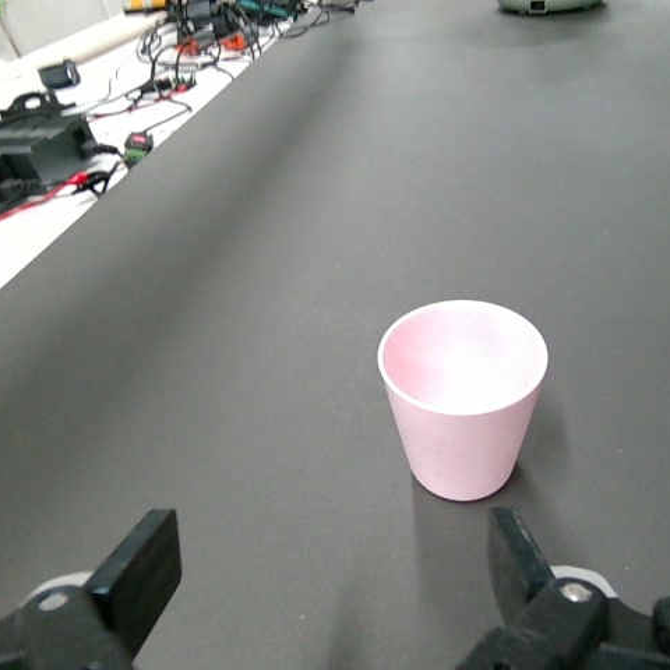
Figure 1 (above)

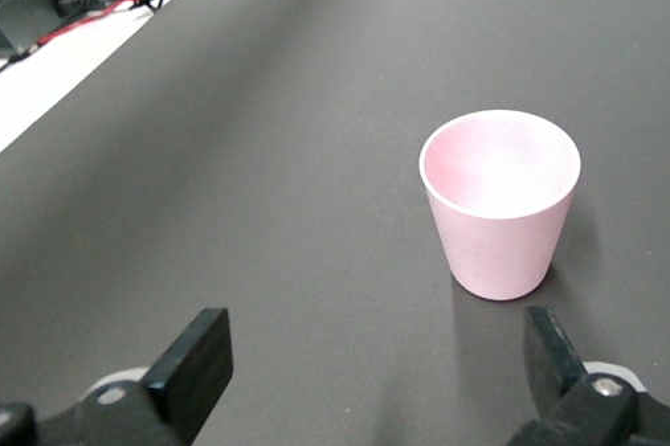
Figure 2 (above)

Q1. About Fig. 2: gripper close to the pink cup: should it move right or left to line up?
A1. right

